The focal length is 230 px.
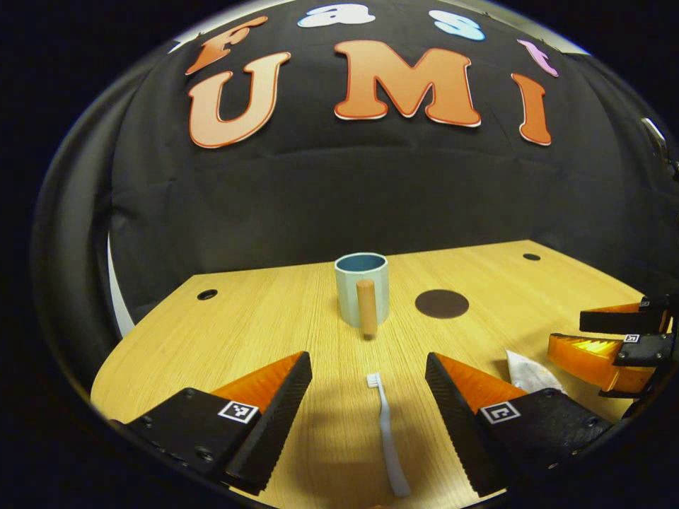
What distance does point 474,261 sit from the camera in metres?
0.499

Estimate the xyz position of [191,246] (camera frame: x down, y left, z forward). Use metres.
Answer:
(-0.032, 0.466, 0.599)

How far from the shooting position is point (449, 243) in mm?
595

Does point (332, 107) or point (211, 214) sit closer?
point (332, 107)

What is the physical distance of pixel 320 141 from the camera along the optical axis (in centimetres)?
47.5

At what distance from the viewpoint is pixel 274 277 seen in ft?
1.796

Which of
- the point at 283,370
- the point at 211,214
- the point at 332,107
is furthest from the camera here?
the point at 211,214

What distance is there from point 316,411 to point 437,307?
26.7 centimetres

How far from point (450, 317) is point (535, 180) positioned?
608mm

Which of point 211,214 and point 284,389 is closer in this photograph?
point 284,389

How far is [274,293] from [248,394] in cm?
39.9

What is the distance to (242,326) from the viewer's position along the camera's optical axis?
35.7 cm

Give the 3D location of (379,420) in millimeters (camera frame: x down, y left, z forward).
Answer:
(189, -34, 166)

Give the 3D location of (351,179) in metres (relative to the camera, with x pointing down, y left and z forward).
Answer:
(-0.207, -0.027, 0.520)

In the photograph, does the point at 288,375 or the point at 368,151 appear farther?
the point at 368,151

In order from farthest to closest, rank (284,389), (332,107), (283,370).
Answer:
1. (332,107)
2. (283,370)
3. (284,389)

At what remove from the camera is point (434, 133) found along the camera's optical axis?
455 mm

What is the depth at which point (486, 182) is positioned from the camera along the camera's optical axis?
504 millimetres

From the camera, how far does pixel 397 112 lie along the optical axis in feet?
1.419

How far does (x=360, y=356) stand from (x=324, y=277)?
277 millimetres

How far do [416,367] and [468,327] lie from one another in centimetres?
11.7

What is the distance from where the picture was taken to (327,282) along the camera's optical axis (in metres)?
0.498

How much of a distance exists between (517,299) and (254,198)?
25.41 inches
